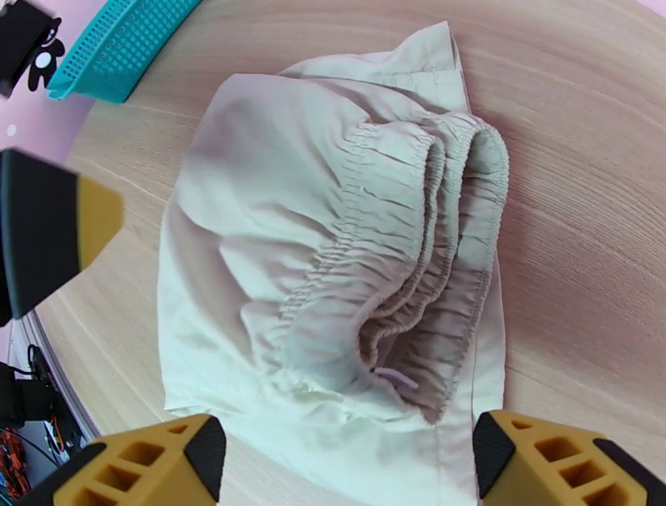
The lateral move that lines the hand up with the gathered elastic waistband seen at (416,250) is 3.0 cm right.
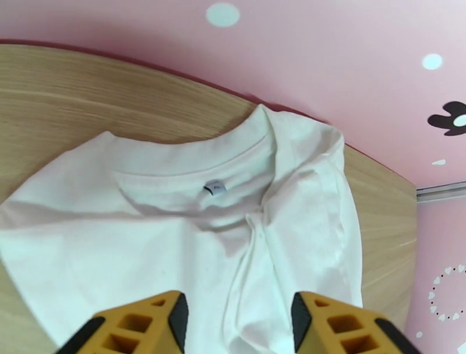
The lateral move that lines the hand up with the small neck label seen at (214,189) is 1.9 cm left.
